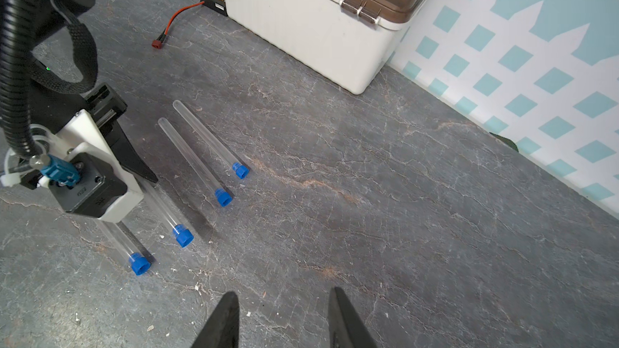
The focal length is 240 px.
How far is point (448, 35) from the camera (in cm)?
42.9
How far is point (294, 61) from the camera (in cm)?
45.6
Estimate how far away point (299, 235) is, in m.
0.308
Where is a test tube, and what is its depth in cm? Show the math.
Location: (194, 160)
Edges: (159, 119), (228, 204)
Size in the image = √((228 - 159)² + (204 - 119)²) = 109 px
True size ≈ 16.0 cm
Distance from the camera = focal length × true size / size in the image = 240 × 16.0 / 109 = 35.2 cm
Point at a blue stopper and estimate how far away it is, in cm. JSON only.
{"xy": [223, 196], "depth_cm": 30.7}
